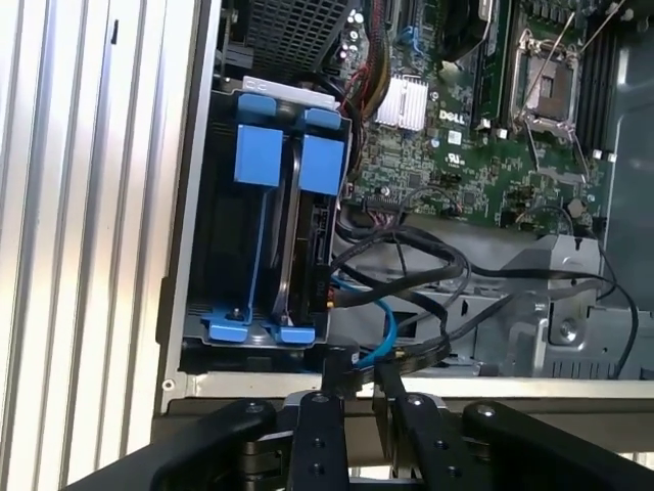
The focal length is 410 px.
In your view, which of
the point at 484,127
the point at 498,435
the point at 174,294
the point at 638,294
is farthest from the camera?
the point at 638,294

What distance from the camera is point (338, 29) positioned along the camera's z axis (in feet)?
0.732

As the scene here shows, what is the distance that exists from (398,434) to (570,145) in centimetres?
40.1

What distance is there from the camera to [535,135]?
15.44 inches

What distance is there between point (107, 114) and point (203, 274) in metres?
0.140

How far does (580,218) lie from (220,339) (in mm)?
390

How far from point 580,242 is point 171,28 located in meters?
0.364

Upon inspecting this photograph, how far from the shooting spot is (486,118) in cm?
35.3

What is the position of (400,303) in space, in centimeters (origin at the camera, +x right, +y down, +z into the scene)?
(4.9, 3.5, 27.1)

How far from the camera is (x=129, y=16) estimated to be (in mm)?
305

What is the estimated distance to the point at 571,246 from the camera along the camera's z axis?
0.310 m

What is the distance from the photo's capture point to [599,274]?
1.022 feet

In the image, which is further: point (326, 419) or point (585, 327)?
point (585, 327)

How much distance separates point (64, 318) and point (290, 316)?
201 millimetres

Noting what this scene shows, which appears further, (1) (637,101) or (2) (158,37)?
(1) (637,101)

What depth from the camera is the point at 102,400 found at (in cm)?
30.1

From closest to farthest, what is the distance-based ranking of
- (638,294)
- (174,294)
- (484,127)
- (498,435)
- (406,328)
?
(498,435) → (174,294) → (406,328) → (484,127) → (638,294)

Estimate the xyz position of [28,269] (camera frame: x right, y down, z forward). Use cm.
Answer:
(-21.3, 1.3, 28.6)

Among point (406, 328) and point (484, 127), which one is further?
point (484, 127)

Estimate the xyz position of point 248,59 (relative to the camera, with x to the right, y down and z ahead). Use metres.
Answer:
(-0.038, -0.094, 0.198)

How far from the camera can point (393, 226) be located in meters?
0.347

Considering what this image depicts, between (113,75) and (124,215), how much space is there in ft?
0.347

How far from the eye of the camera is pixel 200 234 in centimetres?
31.0
